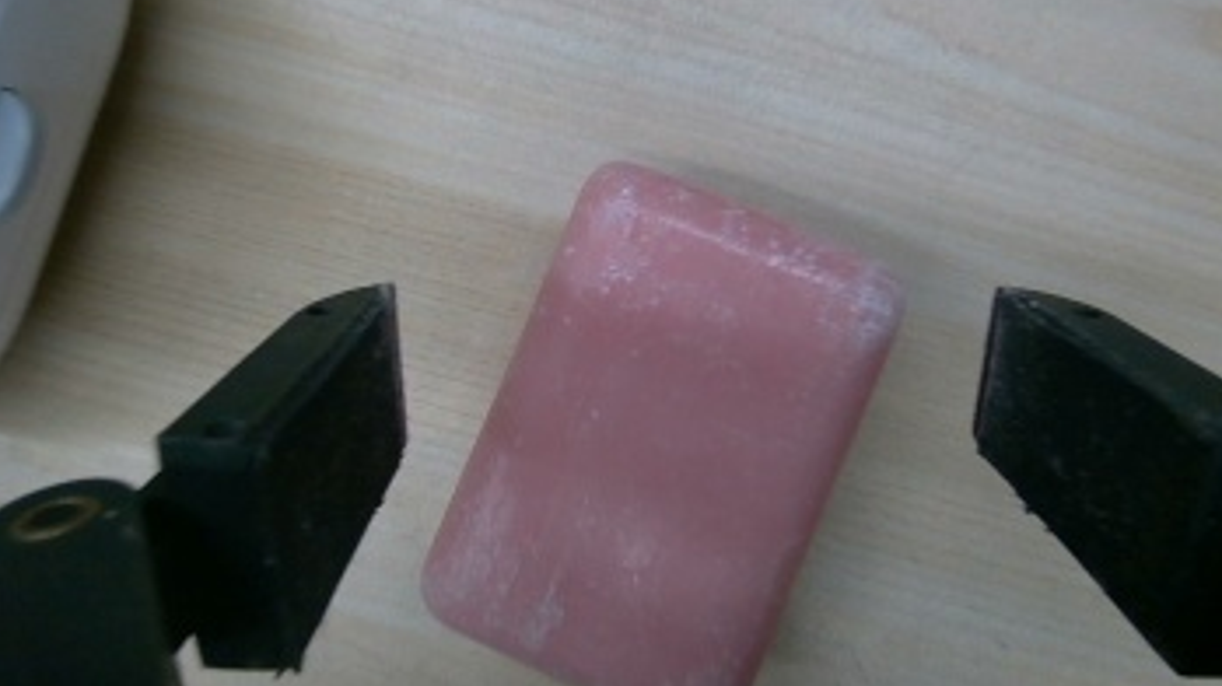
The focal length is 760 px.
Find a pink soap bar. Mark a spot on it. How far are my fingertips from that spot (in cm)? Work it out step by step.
Where the fingertips would meet: pixel (682, 323), depth ≈ 11.2 cm
Pink soap bar: pixel (625, 533), depth ≈ 11.1 cm
Ahead = object depth - fingertip depth = 11.1 - 11.2 = -0.1 cm
Right of the fingertips ≈ -0.8 cm
Down from the fingertips ≈ 3.1 cm
Total distance = √(ahead² + right² + down²) = √((-0.1)² + (-0.8)² + 3.1²) = 3.2 cm
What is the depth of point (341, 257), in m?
0.15
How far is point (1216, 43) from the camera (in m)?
0.14
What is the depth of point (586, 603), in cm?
11.0
